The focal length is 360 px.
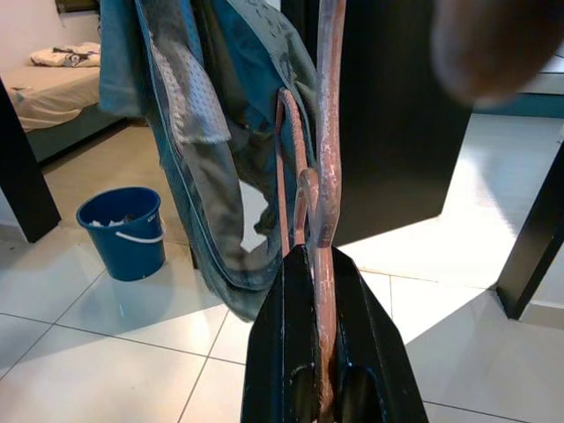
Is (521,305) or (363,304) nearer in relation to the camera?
(363,304)

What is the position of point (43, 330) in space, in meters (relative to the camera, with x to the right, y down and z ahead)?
(-0.746, 0.384, 1.103)

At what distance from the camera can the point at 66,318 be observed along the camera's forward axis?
3.740 ft

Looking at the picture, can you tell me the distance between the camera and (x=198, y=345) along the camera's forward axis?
3.471ft

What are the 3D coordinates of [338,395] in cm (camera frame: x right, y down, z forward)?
(1.1, 3.6, 6.7)

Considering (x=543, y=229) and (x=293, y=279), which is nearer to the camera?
(x=293, y=279)

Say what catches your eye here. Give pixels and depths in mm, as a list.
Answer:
- blue bucket (122, 231): 1131 mm

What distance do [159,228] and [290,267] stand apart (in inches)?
49.17

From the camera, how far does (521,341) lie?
3.348 feet

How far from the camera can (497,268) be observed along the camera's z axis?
1.244 m

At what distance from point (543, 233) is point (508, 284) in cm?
21.6

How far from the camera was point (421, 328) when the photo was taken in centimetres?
106.7

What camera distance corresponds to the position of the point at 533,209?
40.78 inches

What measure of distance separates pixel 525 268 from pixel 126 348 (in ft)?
3.950

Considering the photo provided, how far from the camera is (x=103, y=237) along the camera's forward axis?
1139mm

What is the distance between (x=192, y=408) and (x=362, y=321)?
101.7 cm

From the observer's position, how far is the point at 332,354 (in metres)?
0.069
